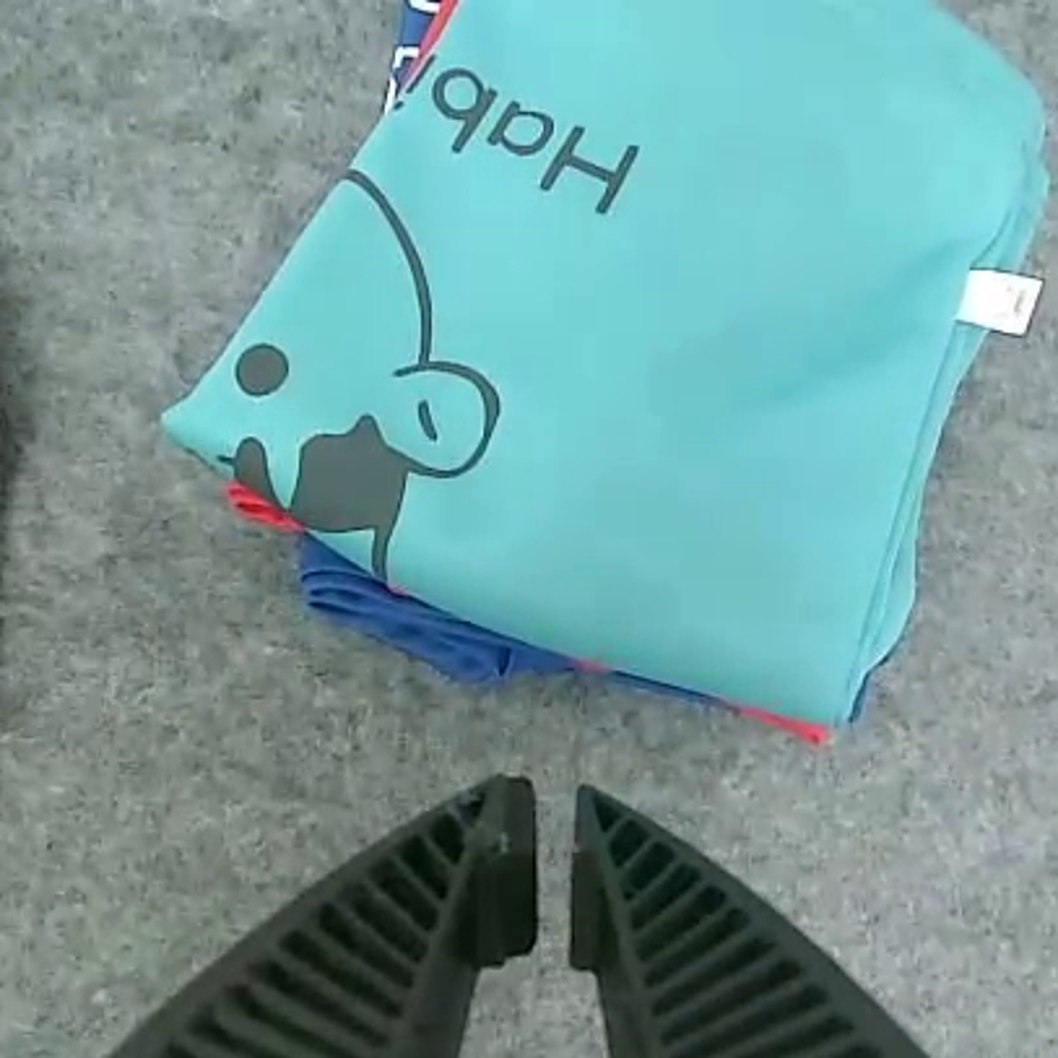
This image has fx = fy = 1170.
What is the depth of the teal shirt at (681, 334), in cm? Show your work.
Actual size ~ 13.4 cm
Edges: (328, 192), (938, 438)
Size in pixels = sqrt((938 - 328)**2 + (438 - 192)**2) = 658 px
Distance from the camera = focal length * actual size / size in pixels = 1170 * 13.4 / 658 = 23.8 cm
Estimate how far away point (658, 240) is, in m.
0.244
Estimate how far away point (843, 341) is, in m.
0.237
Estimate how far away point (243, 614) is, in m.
0.276
